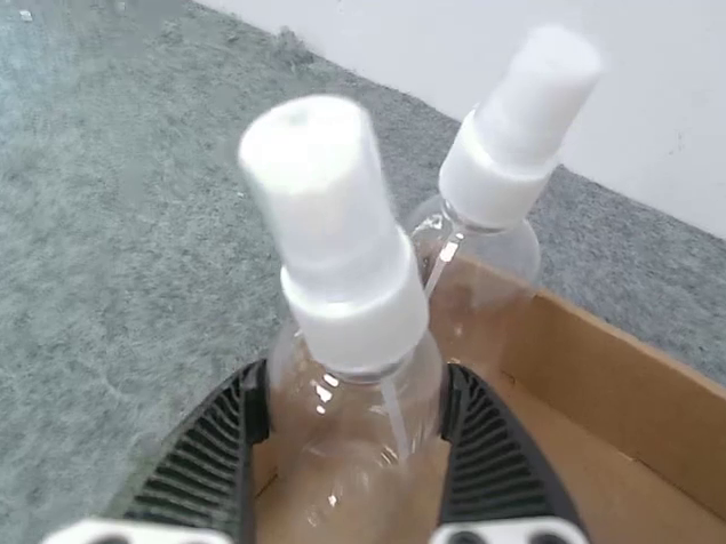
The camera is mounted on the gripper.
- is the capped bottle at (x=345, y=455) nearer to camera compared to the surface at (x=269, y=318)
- Yes
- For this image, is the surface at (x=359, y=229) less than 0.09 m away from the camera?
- Yes
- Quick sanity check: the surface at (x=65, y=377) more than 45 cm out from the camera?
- No
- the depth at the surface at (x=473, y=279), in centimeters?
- 14.3 cm
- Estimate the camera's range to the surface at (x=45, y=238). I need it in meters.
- 0.255 m
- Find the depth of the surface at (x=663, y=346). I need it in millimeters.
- 234 mm
